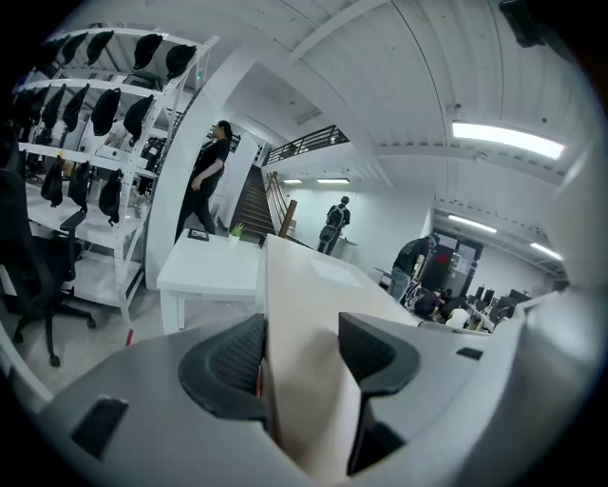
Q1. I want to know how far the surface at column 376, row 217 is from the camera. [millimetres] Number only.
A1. 3382

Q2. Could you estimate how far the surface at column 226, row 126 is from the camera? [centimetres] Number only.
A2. 128.3

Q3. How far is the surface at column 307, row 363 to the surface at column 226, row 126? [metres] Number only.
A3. 2.089

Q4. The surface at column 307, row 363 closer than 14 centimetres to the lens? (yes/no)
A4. yes

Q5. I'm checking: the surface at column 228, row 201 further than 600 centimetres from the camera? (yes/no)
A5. no

